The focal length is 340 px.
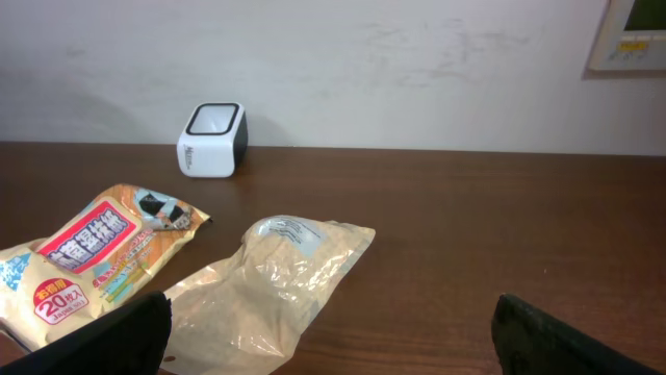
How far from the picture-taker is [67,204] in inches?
18.78

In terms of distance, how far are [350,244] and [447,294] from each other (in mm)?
103

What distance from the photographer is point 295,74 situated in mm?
577

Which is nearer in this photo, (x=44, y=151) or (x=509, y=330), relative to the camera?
(x=509, y=330)

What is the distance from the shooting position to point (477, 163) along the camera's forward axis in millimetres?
565

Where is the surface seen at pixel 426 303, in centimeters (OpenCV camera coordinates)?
(8.8, 10.7, 30.8)

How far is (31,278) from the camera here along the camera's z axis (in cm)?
26.7

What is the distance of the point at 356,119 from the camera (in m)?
0.604

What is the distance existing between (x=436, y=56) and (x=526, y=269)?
0.351 meters

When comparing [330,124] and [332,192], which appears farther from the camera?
[330,124]

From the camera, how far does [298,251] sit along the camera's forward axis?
0.327 meters

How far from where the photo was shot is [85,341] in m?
0.065

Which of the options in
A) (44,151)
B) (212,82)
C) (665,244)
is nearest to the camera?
(665,244)

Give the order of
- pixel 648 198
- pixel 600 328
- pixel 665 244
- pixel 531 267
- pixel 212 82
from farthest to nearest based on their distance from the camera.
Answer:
pixel 212 82
pixel 648 198
pixel 665 244
pixel 531 267
pixel 600 328

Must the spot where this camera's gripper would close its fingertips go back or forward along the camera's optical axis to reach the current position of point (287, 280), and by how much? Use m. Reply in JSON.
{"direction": "forward", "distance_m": 0.217}

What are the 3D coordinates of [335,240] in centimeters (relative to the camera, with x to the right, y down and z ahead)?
(0.6, 5.4, 34.1)

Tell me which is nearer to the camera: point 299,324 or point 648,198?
point 299,324

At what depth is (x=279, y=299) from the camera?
0.990 feet

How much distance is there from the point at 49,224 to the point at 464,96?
2.084 feet

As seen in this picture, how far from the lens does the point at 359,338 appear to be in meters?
0.278

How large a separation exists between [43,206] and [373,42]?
54.4 centimetres

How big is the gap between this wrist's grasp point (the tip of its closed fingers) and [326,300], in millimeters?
229

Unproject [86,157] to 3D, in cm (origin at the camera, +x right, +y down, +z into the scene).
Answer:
(-45.1, -5.3, 62.0)

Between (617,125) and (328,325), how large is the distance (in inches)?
23.36

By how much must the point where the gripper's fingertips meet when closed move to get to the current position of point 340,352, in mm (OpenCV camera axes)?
(9, 97, 172)

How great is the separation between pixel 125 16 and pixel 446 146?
1.958ft

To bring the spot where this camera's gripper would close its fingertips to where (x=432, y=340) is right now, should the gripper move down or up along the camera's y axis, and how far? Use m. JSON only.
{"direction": "down", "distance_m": 0.091}
